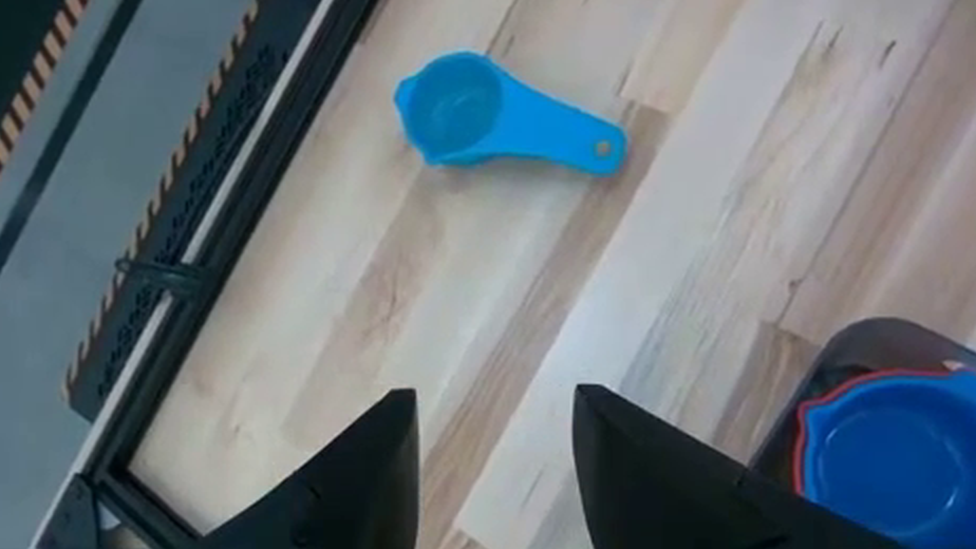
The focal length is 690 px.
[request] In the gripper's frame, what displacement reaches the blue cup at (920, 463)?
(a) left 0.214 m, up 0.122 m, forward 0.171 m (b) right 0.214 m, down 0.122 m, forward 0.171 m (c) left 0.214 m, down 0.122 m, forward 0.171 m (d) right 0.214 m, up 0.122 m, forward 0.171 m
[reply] (b) right 0.214 m, down 0.122 m, forward 0.171 m
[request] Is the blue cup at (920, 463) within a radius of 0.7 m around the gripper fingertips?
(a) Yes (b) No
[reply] (a) Yes
